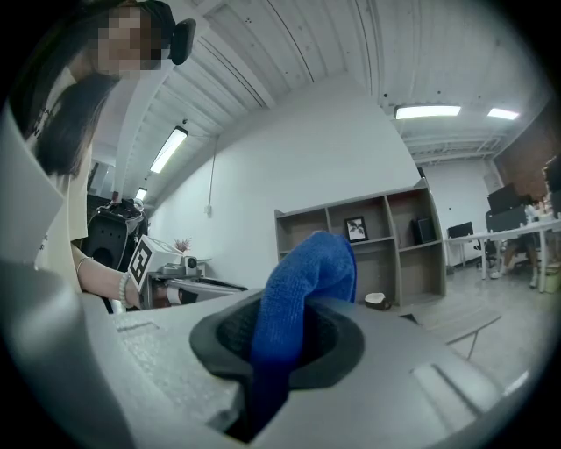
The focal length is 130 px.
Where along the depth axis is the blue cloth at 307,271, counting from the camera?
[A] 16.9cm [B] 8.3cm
B
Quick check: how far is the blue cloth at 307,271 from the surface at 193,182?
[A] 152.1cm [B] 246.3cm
B
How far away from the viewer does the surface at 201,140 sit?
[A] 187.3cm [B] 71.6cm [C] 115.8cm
A
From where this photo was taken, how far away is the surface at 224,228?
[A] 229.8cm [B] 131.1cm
B
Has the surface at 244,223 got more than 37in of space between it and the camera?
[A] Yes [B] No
A
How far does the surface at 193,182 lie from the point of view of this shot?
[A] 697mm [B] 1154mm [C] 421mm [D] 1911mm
D
